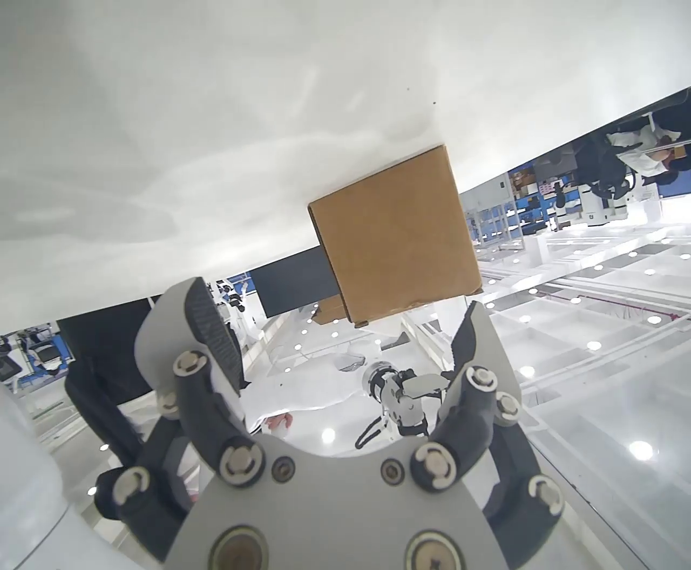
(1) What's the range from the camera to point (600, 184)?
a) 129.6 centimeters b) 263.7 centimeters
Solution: b
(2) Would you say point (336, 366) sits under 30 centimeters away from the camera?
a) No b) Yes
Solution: a
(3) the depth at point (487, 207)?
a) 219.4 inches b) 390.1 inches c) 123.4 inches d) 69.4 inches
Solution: a
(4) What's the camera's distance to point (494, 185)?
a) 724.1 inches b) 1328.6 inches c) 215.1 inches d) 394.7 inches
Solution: c
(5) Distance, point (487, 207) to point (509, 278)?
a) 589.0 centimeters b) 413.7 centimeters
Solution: b
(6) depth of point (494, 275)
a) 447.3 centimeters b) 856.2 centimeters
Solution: b
